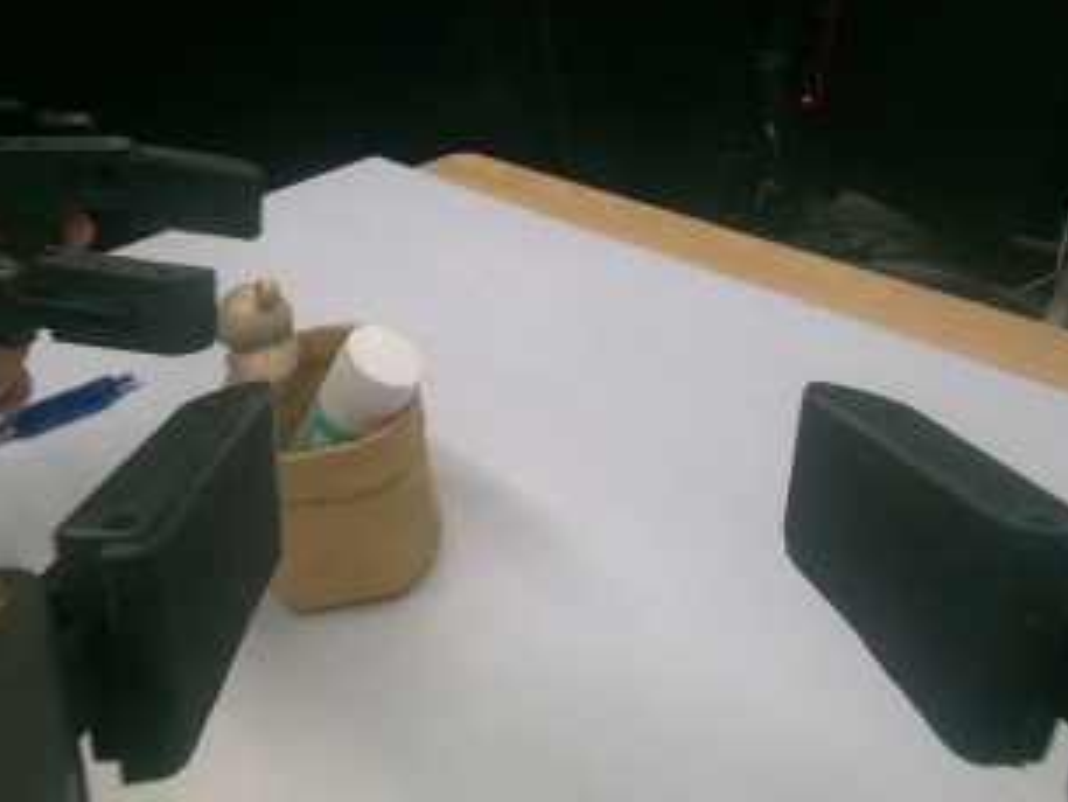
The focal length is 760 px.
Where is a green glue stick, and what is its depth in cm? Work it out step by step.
Position in the image: (372, 383)
Edges: (326, 381), (391, 415)
Size in pixels = sqrt((391 - 326)^2 + (415 - 381)^2) = 73 px
Actual size ≈ 2.2 cm
Distance = focal length * actual size / size in pixels = 760 * 2.2 / 73 = 22.9 cm
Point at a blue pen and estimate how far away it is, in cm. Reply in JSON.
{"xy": [89, 397], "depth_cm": 38.3}
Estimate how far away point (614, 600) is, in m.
0.270
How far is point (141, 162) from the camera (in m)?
0.234
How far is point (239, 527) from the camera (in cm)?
8.5
